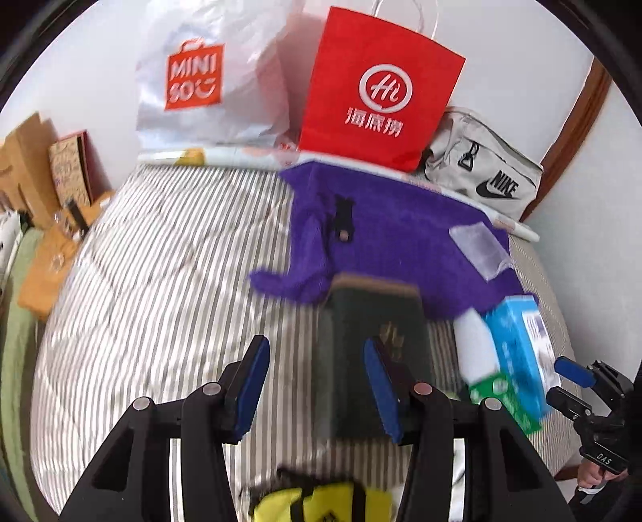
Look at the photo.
the purple towel at x=401, y=237 distance from viewpoint	32.0 centimetres
sensor-to-pixel x=244, y=135 distance	30.1 centimetres
the red paper bag depth	30.6 centimetres
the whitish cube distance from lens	no whitish cube visible
pixel x=376, y=449 or pixel x=395, y=201 farther away	pixel x=395, y=201
